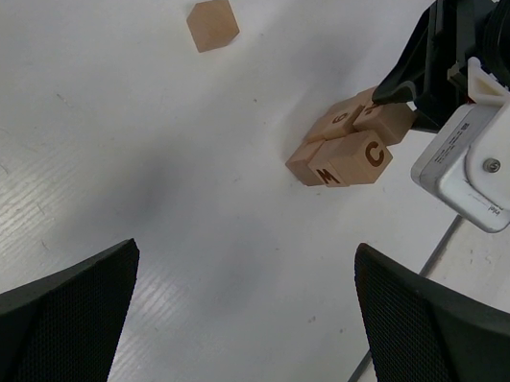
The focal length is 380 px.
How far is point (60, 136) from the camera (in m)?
0.282
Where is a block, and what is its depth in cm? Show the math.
Pixel: (212, 24)
Edge pixels: (205, 2), (220, 47)
Size in pixels = sqrt((220 - 205)**2 + (47 - 2)**2) = 47 px
Real size ~ 3.7 cm
Depth = focal length * real size / size in pixels = 380 * 3.7 / 47 = 29.9 cm
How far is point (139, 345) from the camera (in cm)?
30.6
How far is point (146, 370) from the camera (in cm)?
30.8
